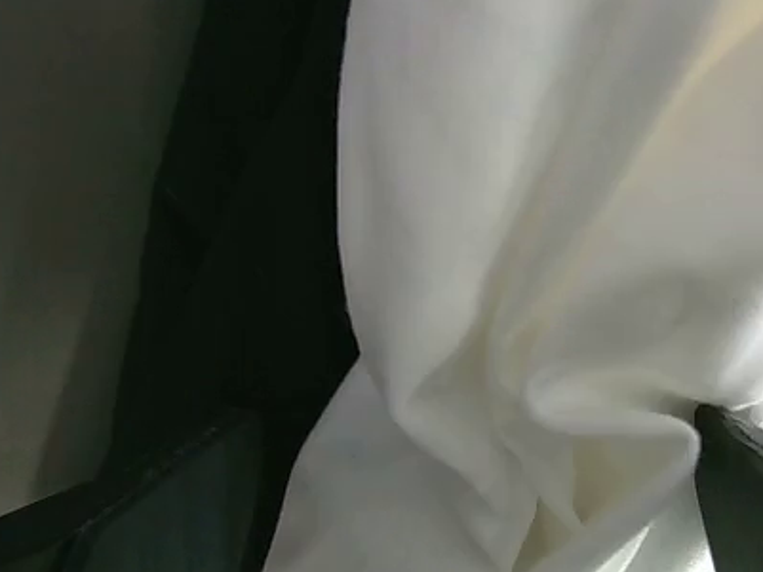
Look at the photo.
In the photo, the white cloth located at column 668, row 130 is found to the right of the gripper.
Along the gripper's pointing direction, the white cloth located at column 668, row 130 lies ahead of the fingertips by 3 centimetres.
